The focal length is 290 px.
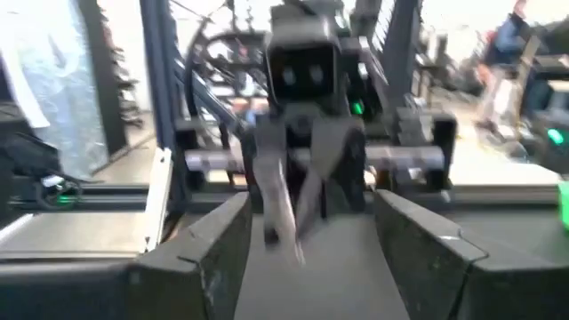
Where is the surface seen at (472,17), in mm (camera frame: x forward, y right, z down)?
(3662, 2394, -1800)

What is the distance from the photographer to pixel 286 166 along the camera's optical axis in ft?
0.557

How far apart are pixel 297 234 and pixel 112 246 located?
36.4 cm

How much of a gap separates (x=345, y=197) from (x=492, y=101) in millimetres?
4362

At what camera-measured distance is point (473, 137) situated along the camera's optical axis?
142.64 inches

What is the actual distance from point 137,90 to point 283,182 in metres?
4.367

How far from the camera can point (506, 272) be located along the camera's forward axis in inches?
2.07

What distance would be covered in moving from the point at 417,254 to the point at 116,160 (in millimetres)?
3514

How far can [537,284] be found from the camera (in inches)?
1.87

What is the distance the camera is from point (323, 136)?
0.172 meters

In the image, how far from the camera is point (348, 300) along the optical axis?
0.303 m

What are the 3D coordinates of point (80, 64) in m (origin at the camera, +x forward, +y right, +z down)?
(2.511, -1.771, -0.824)

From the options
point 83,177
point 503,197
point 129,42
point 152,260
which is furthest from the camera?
point 129,42

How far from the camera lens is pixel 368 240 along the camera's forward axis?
0.405m

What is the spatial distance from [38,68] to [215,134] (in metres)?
2.611

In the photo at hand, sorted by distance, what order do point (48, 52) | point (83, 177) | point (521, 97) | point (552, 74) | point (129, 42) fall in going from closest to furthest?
point (48, 52) < point (83, 177) < point (552, 74) < point (521, 97) < point (129, 42)

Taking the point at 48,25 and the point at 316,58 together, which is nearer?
the point at 316,58

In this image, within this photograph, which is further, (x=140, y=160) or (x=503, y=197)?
(x=140, y=160)

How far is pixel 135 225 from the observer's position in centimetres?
44.2

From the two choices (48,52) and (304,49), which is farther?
(48,52)

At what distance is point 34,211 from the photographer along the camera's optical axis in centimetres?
47.1

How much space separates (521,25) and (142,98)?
4717 millimetres

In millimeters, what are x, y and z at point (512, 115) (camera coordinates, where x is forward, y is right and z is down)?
(3402, 2695, -519)
